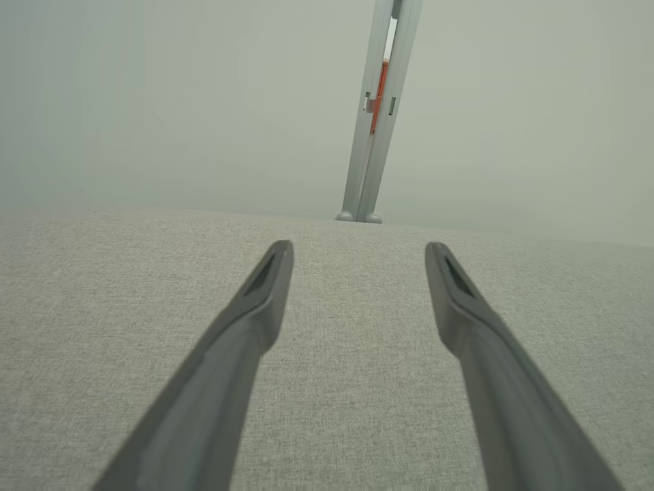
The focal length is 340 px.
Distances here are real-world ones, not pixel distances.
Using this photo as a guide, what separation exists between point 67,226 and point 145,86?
1.194 ft

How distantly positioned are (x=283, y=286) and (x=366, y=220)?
2.330 feet

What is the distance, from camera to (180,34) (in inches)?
22.22

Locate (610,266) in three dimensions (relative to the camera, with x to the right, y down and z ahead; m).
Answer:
(0.397, 0.031, 0.434)

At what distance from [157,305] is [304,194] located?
505mm

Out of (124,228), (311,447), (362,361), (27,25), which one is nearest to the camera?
(311,447)

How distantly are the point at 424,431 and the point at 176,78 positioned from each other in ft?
2.177

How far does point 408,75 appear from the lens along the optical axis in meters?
0.626

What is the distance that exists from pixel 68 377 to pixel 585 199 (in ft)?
3.447

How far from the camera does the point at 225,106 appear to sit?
0.632m

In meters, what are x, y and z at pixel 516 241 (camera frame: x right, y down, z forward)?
(0.277, -0.006, 0.468)

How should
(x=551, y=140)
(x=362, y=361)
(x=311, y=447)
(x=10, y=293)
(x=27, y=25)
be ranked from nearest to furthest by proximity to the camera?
(x=311, y=447) → (x=362, y=361) → (x=10, y=293) → (x=27, y=25) → (x=551, y=140)

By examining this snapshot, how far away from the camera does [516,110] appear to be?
26.68 inches

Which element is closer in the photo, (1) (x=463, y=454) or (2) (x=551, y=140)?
(1) (x=463, y=454)

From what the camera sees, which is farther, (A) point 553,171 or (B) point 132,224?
(A) point 553,171

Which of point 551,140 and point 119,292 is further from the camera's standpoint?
point 551,140

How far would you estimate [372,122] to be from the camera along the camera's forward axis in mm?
672

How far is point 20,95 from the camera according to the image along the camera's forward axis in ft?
1.948

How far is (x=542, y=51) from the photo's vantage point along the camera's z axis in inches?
24.30

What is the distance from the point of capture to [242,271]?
318 millimetres

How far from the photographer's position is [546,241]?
0.488 m

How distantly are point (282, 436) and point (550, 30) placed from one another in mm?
812

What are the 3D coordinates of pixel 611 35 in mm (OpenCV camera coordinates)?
(583, -432, 608)
